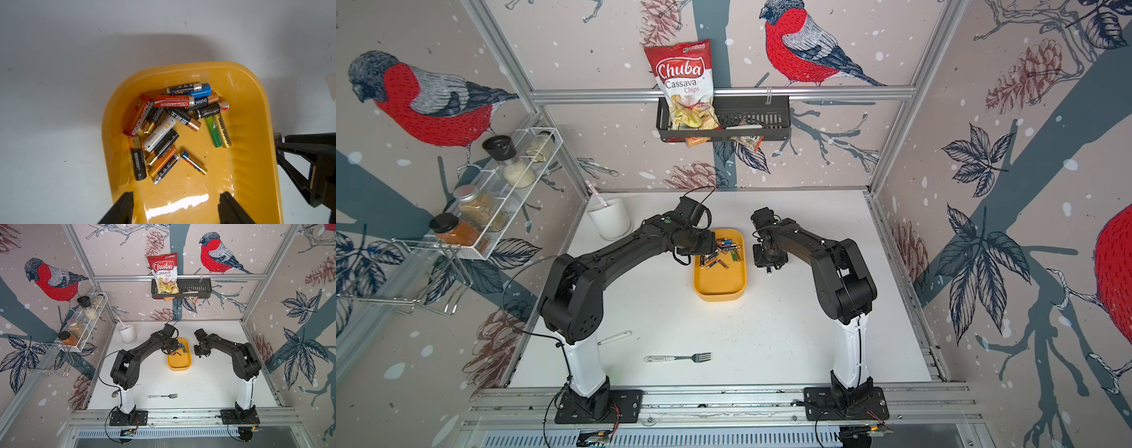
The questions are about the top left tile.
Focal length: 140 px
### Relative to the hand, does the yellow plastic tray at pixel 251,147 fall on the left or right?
right

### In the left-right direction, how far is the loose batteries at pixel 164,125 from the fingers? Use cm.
1.5 to the left

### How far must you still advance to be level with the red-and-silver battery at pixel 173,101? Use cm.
8.5

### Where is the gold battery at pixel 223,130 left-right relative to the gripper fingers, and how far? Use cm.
6.3 to the right

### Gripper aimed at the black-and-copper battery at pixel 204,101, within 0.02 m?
no

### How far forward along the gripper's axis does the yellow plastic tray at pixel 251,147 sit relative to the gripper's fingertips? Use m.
0.080

